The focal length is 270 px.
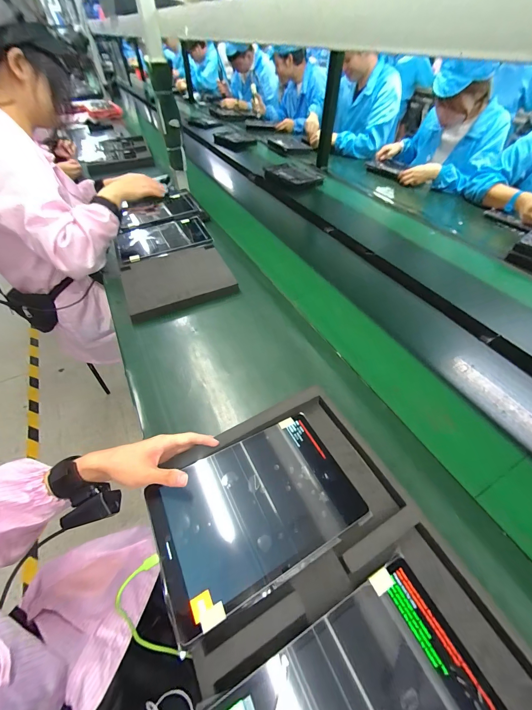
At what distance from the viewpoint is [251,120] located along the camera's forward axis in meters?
1.897

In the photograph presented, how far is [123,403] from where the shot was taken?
4.298ft

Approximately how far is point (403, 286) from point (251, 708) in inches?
31.81

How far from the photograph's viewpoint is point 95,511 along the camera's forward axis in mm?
343

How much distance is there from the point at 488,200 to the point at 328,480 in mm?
1237

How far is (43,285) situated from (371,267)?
3.177 feet

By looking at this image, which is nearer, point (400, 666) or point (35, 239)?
point (35, 239)

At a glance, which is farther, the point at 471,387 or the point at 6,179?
the point at 6,179

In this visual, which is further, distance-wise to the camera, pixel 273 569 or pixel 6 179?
pixel 6 179

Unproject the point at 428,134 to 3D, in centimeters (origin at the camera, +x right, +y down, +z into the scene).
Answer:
(74.7, -100.9, 125.2)

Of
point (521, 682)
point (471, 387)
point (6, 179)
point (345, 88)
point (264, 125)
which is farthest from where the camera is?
point (264, 125)

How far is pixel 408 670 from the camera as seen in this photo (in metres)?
1.022

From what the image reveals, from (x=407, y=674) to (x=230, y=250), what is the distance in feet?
5.348

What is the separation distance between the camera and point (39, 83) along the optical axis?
2.081 ft

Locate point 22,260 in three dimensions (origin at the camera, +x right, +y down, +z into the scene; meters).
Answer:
(-0.674, -0.261, 0.756)

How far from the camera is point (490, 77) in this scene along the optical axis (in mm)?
961

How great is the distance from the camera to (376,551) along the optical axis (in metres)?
0.322

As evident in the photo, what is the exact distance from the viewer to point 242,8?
43.9 cm

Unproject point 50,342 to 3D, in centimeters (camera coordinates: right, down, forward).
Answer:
(-112.3, -6.4, 142.5)

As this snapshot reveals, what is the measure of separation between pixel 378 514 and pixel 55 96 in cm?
109.7

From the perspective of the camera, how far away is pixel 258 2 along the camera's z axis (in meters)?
0.408

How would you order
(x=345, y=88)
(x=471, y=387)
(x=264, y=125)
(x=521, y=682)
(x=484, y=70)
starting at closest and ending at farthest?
(x=521, y=682), (x=471, y=387), (x=484, y=70), (x=345, y=88), (x=264, y=125)

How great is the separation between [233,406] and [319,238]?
1.132 m
